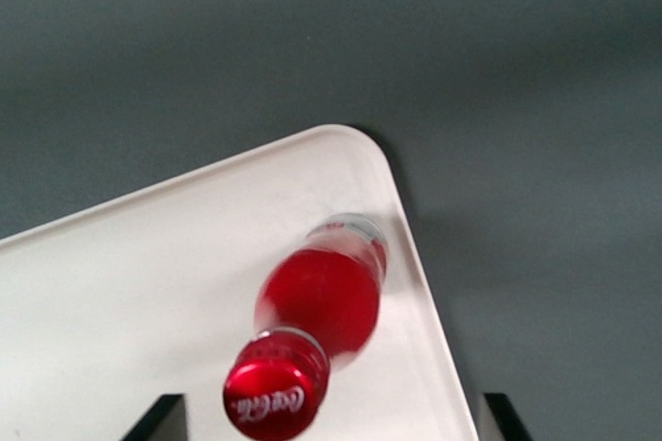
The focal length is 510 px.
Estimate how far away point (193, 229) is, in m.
0.318
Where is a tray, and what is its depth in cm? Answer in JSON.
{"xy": [109, 308], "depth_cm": 32.9}
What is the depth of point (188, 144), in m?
0.310
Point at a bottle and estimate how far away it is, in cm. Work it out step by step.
Position in the image: (317, 305)
Edge pixels: (259, 294), (350, 357)
Size in the image = √((350 − 259)² + (357 − 294)²) = 111 px
True size ≈ 4.2 cm
Distance = focal length × true size / size in the image = 510 × 4.2 / 111 = 19.3 cm
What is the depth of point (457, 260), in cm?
31.3
